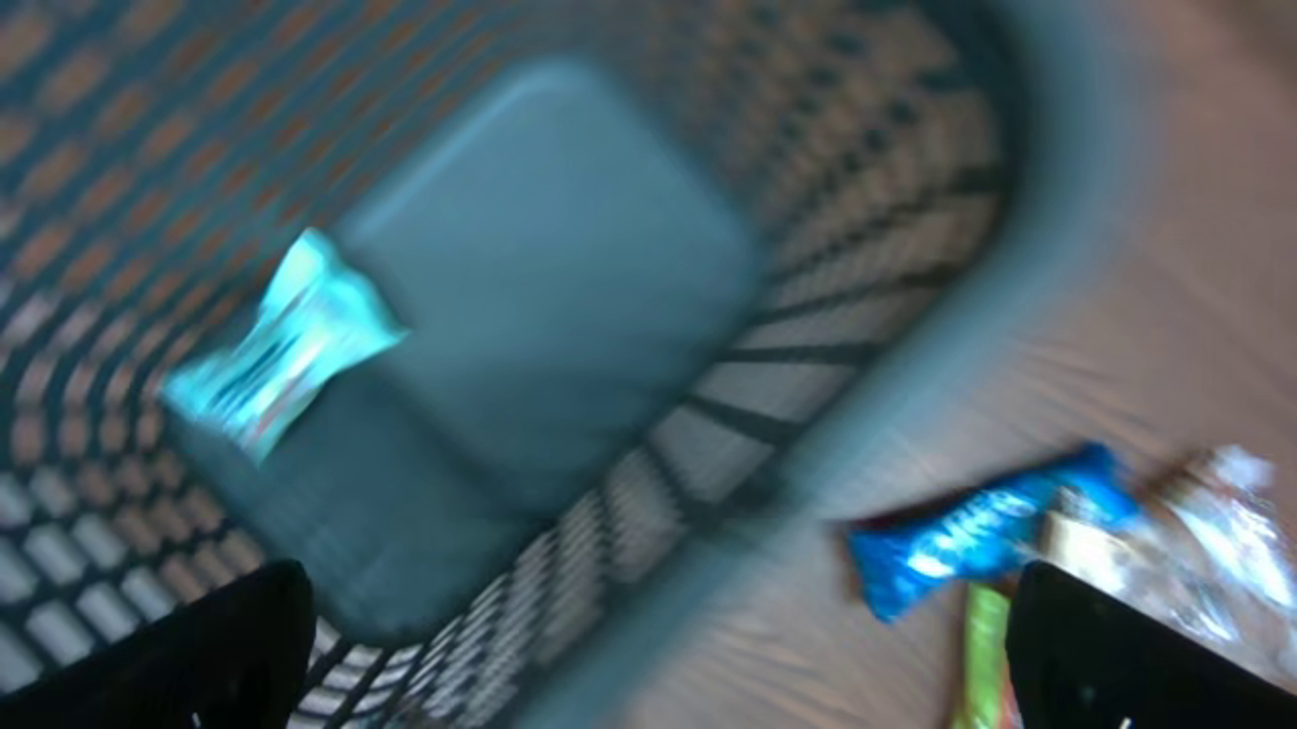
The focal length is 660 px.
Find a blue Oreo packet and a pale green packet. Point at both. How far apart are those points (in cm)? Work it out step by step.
Blue Oreo packet: at (961, 545), depth: about 40.9 cm
Pale green packet: at (240, 391), depth: about 37.9 cm
Difference in the image plane: about 44.3 cm
Depth difference = 40.9 - 37.9 = 3.0 cm
Total distance = sqrt(difference in the image plane^2 + depth difference^2) = sqrt(44.3^2 + 3.0^2) = 44.4 cm
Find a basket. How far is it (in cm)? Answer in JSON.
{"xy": [700, 213], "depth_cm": 42.8}
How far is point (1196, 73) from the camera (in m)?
0.473
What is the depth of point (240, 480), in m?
0.401
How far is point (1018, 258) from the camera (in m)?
0.173
